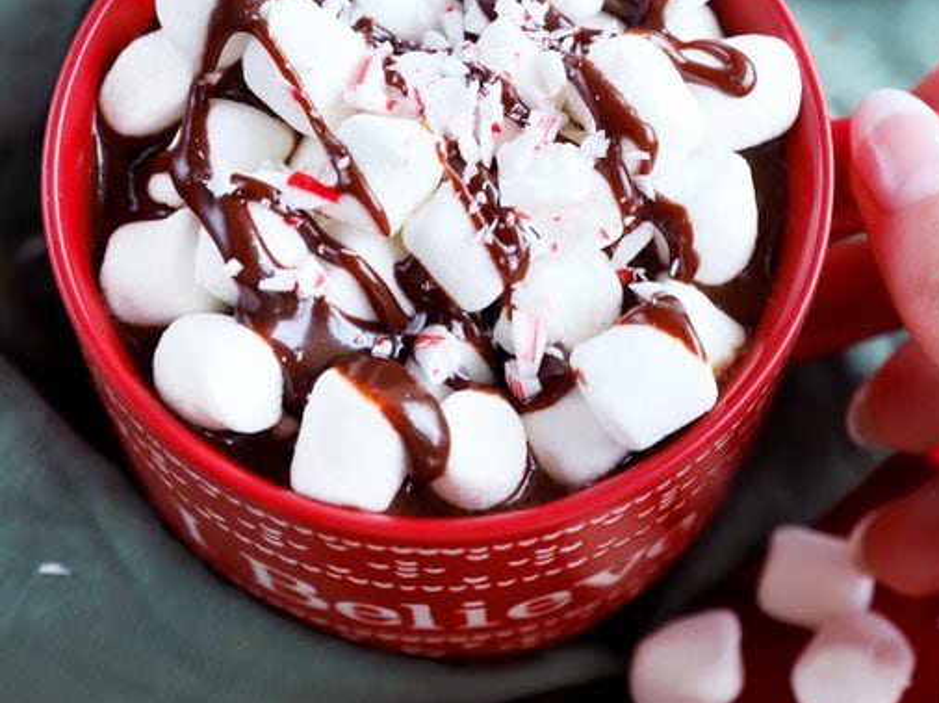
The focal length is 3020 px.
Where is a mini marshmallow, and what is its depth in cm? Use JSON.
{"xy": [347, 447], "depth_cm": 36.5}
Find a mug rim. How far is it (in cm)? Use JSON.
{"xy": [359, 520], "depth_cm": 36.5}
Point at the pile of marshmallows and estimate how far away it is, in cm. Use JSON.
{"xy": [407, 140], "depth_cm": 37.5}
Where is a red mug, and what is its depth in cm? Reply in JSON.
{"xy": [429, 555], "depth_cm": 37.1}
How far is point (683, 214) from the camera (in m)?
0.383
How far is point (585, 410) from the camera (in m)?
0.375
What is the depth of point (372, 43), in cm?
39.0
